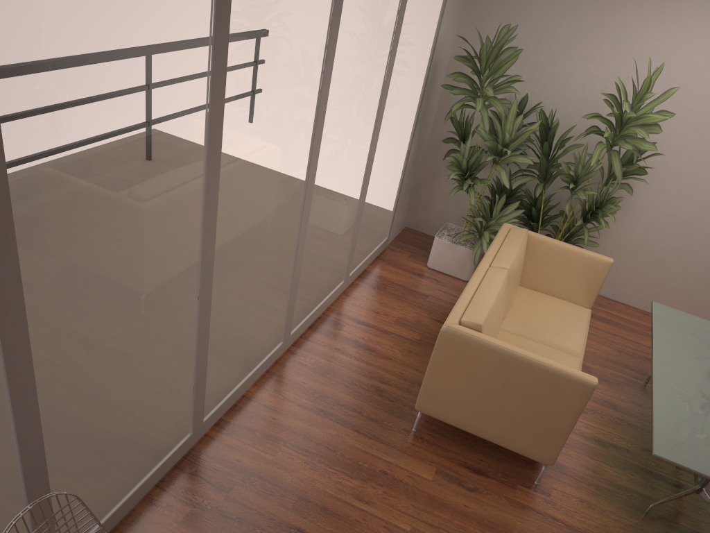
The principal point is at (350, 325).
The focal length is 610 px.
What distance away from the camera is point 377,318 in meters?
4.79

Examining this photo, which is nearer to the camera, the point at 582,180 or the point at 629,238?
the point at 582,180

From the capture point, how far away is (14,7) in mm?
1452

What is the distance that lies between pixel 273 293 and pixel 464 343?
1.15 m

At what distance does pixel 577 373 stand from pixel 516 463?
0.80 metres

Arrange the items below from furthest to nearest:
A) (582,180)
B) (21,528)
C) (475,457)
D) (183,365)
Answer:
1. (582,180)
2. (475,457)
3. (183,365)
4. (21,528)

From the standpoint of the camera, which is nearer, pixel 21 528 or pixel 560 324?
pixel 21 528

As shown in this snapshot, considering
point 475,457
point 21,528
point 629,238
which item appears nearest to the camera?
point 21,528

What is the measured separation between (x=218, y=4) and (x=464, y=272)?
3.76 metres

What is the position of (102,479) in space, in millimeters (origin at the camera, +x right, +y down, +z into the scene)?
(-1060, 655, 2619)

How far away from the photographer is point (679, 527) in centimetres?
354

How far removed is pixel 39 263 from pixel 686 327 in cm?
422

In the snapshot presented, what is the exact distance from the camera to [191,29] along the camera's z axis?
2.07m

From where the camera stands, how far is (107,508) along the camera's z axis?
275cm

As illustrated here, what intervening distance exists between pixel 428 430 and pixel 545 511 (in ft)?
2.69

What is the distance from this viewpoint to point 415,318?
4.89 metres

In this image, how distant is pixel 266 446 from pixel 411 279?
8.04 ft

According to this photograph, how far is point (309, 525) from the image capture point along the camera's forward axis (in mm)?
3092

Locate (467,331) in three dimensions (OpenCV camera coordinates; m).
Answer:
(0.64, 0.03, 3.36)

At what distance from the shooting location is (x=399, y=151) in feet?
16.4

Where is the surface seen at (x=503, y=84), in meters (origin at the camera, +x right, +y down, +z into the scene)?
(1.17, -1.85, 4.69)

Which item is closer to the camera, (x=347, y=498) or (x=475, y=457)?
(x=347, y=498)

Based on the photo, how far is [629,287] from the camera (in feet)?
18.7
